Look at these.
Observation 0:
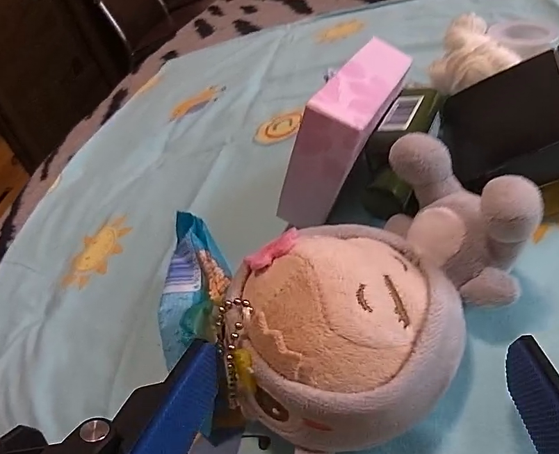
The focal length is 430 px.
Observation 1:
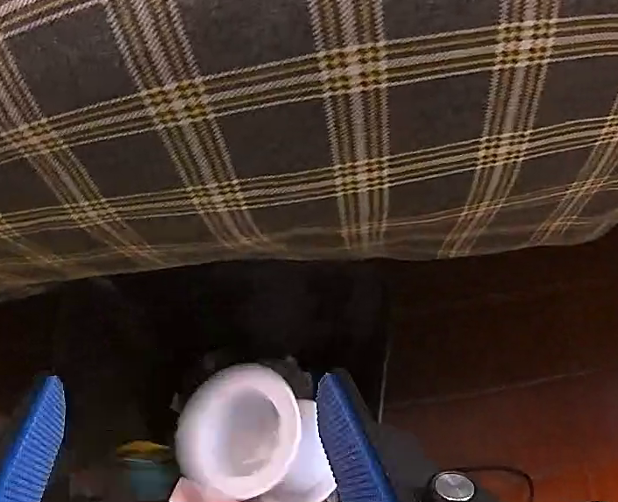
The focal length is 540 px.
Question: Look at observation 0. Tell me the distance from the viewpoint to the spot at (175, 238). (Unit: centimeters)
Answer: 26.2

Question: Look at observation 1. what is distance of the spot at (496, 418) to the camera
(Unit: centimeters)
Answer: 46.0

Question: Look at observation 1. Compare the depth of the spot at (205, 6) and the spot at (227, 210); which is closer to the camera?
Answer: spot at (205, 6)

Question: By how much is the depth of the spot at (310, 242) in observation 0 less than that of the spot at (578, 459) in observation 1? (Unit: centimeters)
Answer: 31.6

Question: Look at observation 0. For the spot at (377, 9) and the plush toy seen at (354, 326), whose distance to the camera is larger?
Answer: spot at (377, 9)

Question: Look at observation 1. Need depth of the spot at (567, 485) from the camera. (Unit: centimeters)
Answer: 43.3

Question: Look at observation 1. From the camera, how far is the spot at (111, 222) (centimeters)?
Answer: 15.6

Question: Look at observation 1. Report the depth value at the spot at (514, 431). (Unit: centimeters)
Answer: 45.5

